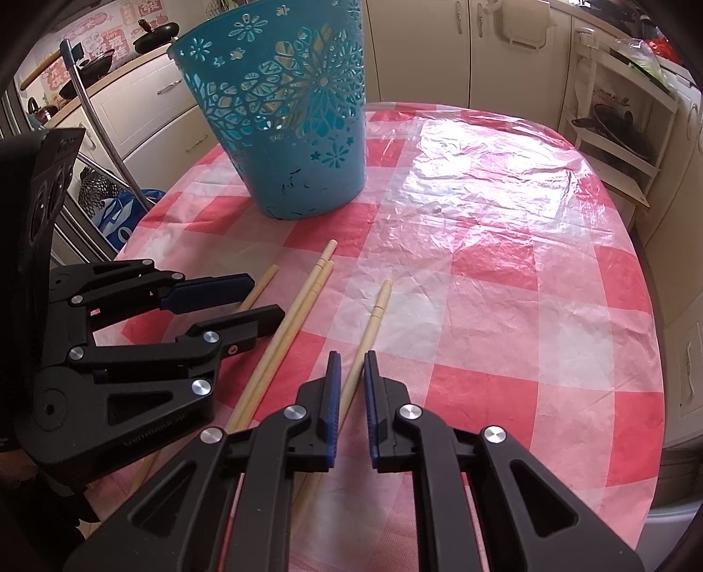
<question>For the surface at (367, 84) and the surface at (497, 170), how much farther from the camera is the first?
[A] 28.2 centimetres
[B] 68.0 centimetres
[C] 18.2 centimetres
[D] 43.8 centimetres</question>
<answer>[B]</answer>
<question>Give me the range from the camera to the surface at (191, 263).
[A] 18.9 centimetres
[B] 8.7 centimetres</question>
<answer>[A]</answer>
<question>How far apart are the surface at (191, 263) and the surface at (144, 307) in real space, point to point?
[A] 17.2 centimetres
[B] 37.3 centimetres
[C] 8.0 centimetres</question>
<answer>[C]</answer>
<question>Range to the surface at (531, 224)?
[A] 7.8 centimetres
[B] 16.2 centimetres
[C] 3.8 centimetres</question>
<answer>[B]</answer>
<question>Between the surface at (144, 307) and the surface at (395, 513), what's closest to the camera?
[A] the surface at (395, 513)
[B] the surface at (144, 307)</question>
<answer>[A]</answer>
